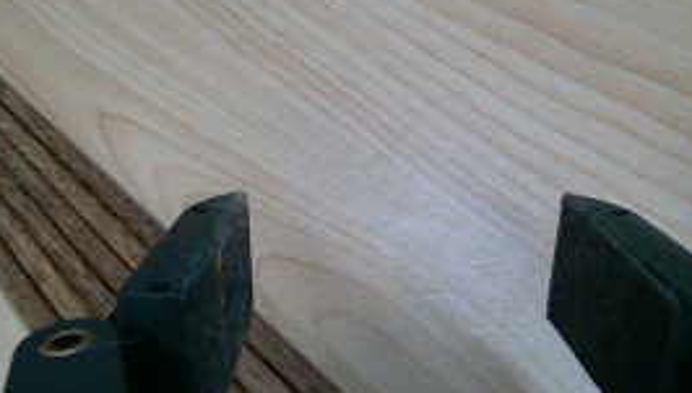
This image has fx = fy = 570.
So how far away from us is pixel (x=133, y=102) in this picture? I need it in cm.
Around 17.8 centimetres
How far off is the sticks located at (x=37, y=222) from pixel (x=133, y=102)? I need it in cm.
Around 4.7 centimetres
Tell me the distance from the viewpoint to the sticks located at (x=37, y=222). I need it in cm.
Around 15.4 centimetres
